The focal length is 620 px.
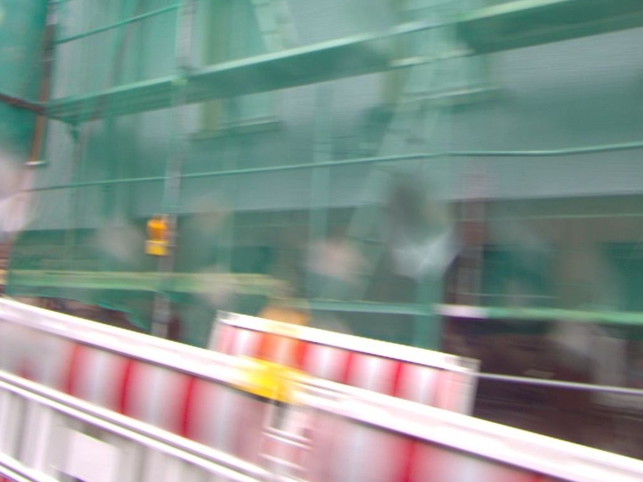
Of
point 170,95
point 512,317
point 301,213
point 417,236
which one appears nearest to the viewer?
point 512,317

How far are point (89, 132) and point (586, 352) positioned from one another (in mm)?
6251

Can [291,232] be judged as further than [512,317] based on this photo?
Yes

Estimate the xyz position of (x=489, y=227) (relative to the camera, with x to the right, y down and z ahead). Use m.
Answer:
(1.36, -0.11, 4.95)

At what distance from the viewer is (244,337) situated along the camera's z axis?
4903 mm

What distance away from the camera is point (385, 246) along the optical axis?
17.5 ft

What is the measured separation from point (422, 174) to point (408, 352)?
1801 millimetres

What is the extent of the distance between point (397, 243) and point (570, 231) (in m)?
1.41

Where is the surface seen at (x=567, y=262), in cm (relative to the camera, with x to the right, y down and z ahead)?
(182, 15, 450)

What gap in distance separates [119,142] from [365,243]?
3940 millimetres

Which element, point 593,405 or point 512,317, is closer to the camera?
point 512,317

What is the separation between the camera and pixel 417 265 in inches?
200

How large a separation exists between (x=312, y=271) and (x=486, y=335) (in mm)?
1491

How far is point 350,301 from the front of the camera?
4.84 m

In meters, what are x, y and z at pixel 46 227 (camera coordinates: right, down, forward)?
(-2.86, -0.13, 6.70)

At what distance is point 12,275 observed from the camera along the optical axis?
709 centimetres

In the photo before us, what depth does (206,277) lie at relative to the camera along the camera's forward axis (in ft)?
18.7

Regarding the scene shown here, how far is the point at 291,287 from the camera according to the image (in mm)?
5568

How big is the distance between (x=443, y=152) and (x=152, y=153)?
381cm

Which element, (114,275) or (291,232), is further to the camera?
(114,275)

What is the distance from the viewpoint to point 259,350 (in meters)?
4.79

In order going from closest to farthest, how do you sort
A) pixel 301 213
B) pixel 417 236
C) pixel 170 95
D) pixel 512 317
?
pixel 512 317
pixel 417 236
pixel 301 213
pixel 170 95

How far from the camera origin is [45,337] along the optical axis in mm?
7542
